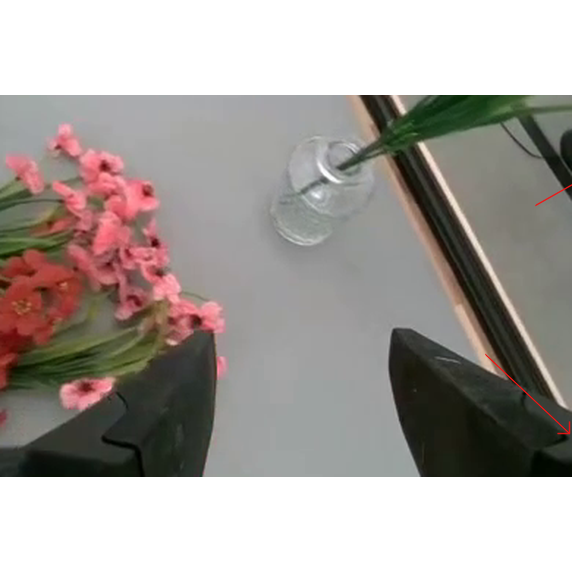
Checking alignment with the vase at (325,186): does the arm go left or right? right
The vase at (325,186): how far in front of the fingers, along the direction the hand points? About 10.2 inches along the axis.
